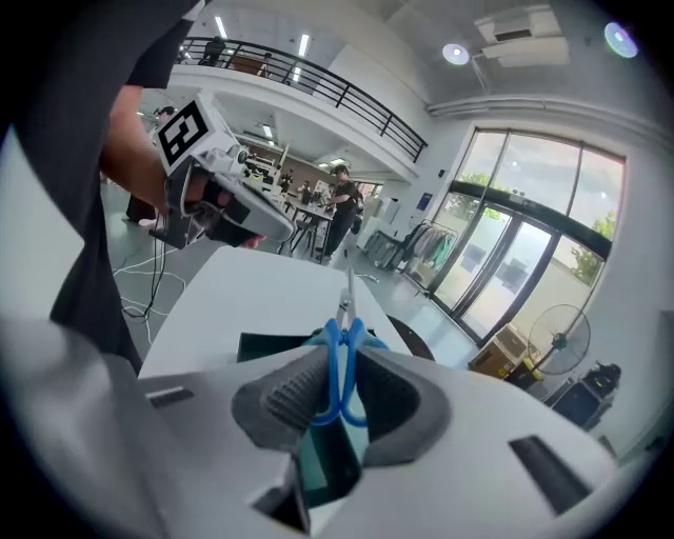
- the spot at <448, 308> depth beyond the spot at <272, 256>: 2.56m.
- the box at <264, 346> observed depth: 0.24m.
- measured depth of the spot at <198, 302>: 0.27m.
